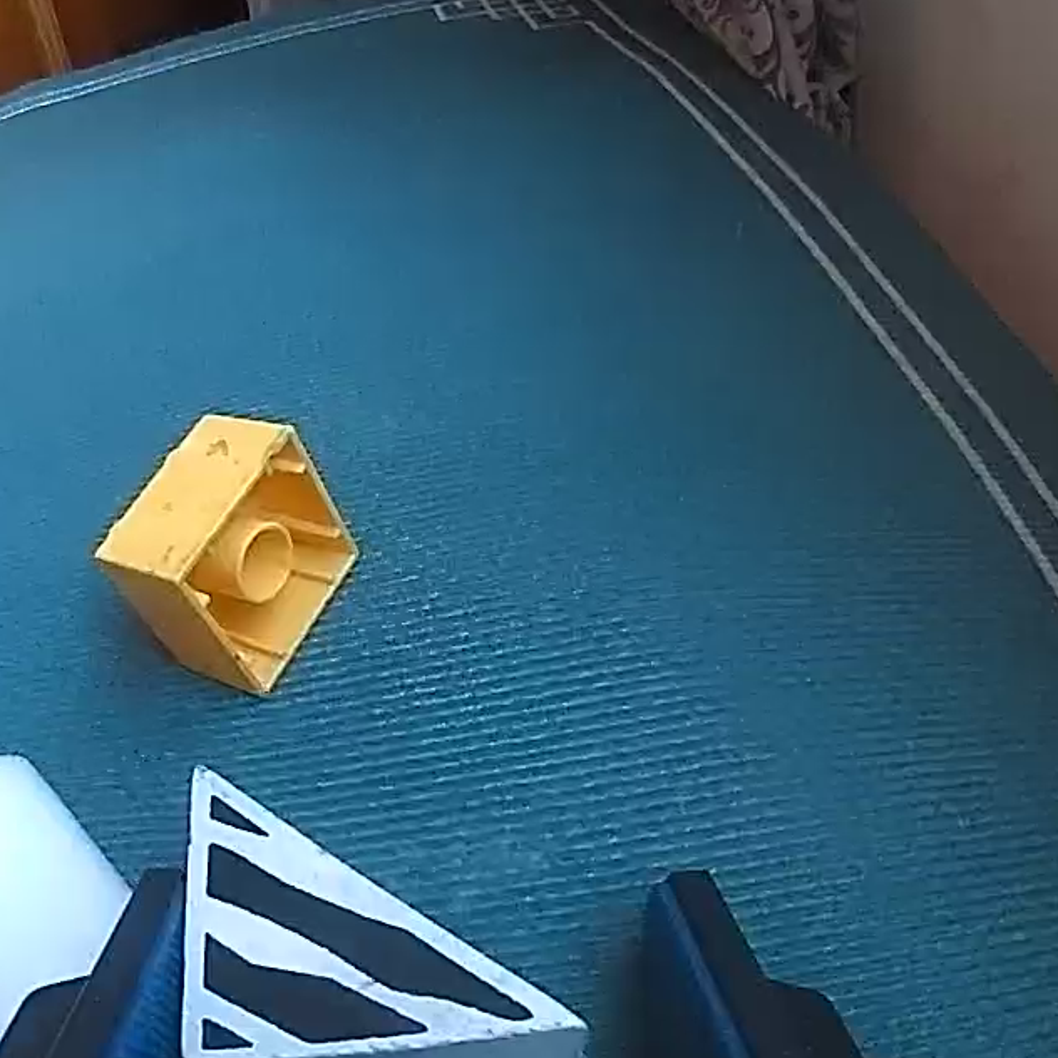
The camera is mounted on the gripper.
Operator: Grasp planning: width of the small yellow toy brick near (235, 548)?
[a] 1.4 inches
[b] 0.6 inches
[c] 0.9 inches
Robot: a
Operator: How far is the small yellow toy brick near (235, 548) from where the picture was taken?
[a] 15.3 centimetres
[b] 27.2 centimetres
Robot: a
